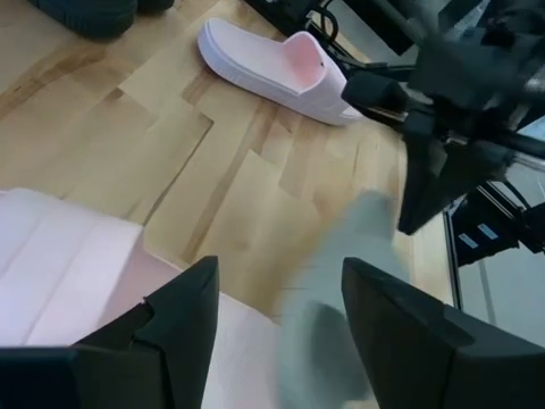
Say the depth of the spot at pixel (x=323, y=184).
Answer: 43.0 centimeters
Tell me which of the spot at pixel (x=506, y=290) and the spot at pixel (x=41, y=130) is more distant from the lens.
Answer: The spot at pixel (x=506, y=290)
Which one is more in the foreground, the spot at pixel (x=512, y=261) or the spot at pixel (x=232, y=266)?
Answer: The spot at pixel (x=232, y=266)
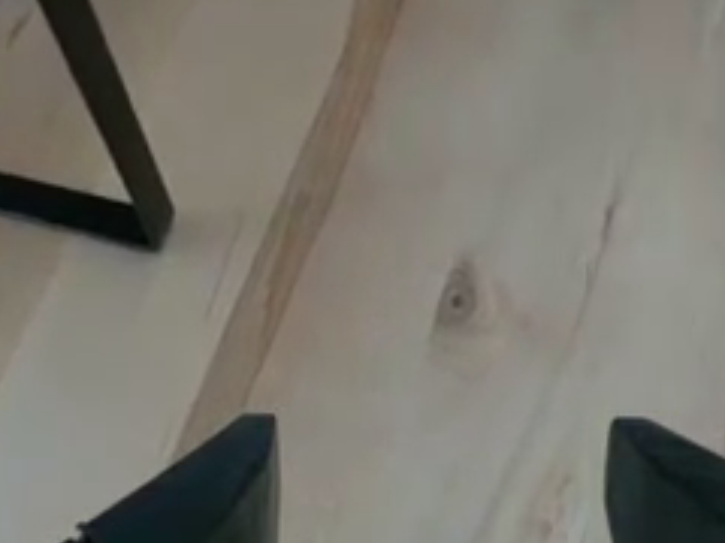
Say the depth of the spot at pixel (x=448, y=230).
Answer: 22.9 centimeters
Which one is more in the foreground, the spot at pixel (x=119, y=155) or the spot at pixel (x=64, y=28)?
Answer: The spot at pixel (x=64, y=28)
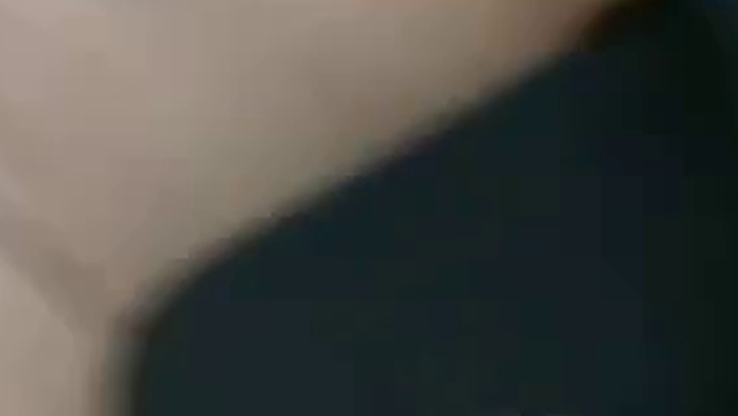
Say the depth of the spot at pixel (x=403, y=182).
Answer: 17.5 centimeters
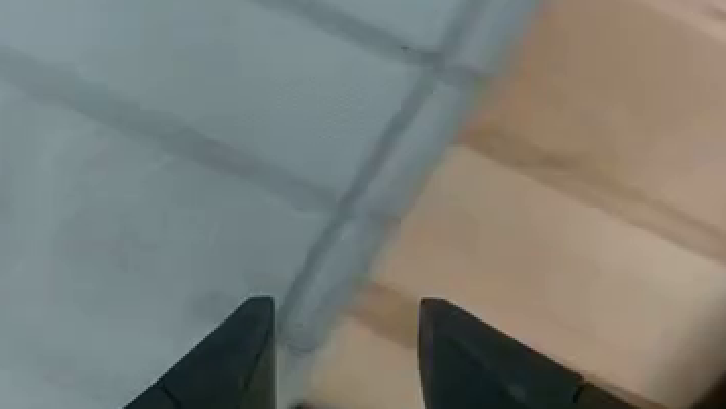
Say the depth of the spot at pixel (x=720, y=239).
Answer: 16.5 centimeters
